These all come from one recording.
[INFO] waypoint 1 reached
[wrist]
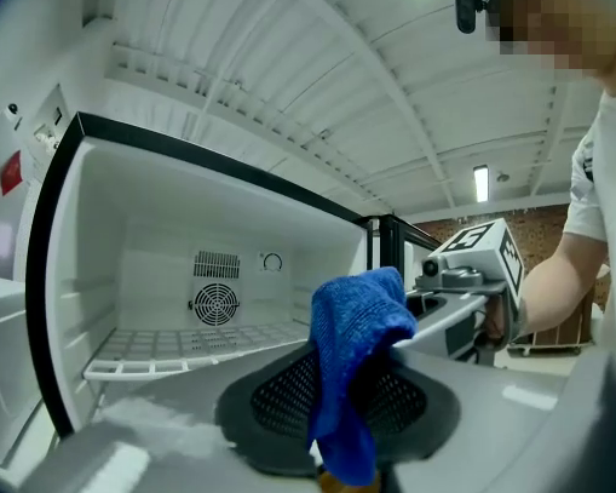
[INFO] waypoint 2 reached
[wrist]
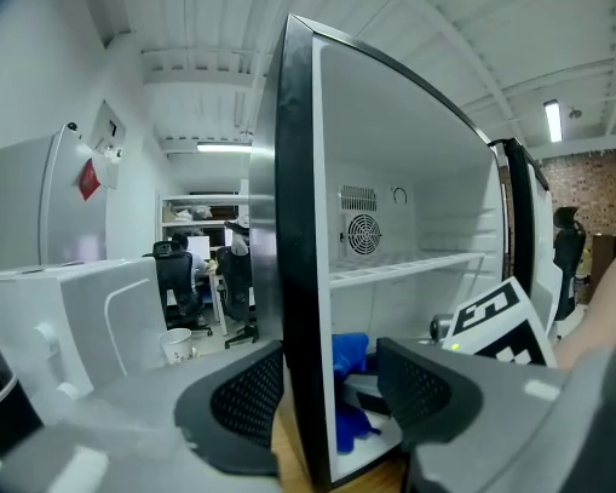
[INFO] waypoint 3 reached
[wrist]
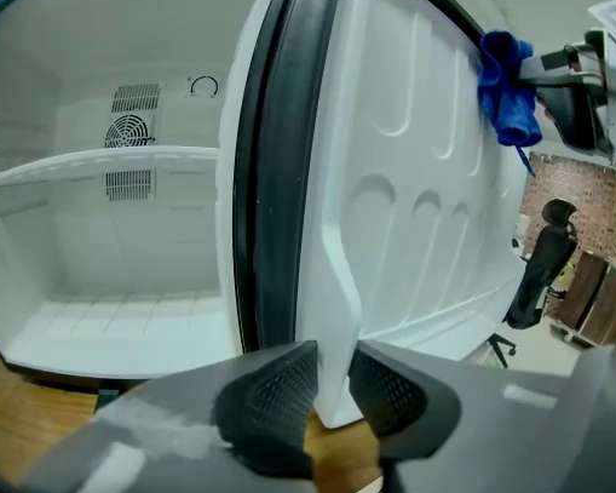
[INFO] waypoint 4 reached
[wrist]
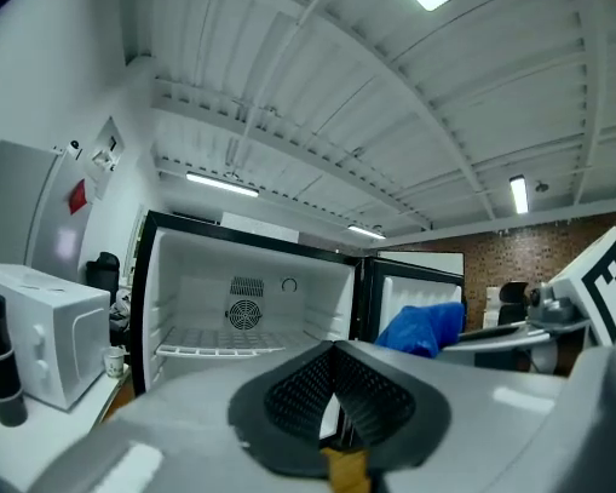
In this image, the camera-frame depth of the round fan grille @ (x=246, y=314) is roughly 0.466 m.
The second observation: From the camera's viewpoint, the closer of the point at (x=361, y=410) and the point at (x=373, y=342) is the point at (x=361, y=410).
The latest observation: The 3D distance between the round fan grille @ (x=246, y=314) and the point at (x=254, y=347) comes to 0.118 m.
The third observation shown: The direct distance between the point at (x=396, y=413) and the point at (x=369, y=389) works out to 0.022 m.
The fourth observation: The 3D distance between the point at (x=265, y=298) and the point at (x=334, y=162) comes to 2.530 m.
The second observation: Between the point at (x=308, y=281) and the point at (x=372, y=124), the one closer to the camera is the point at (x=308, y=281).
